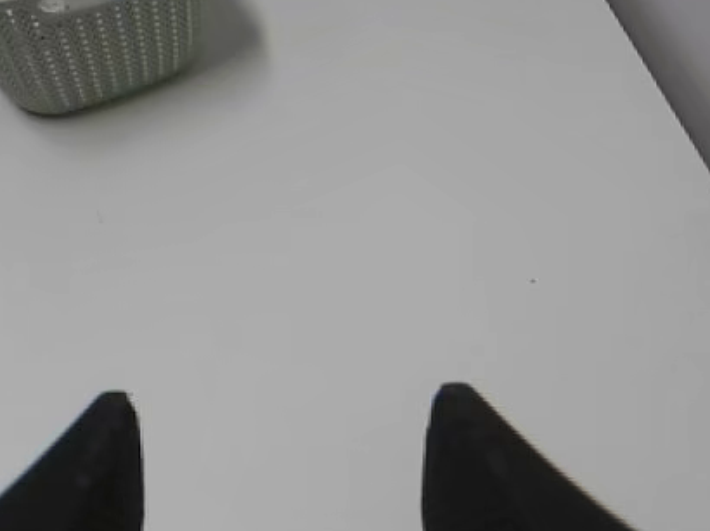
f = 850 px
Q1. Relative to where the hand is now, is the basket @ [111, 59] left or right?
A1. left

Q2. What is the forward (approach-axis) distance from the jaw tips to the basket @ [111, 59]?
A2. ~383 millimeters

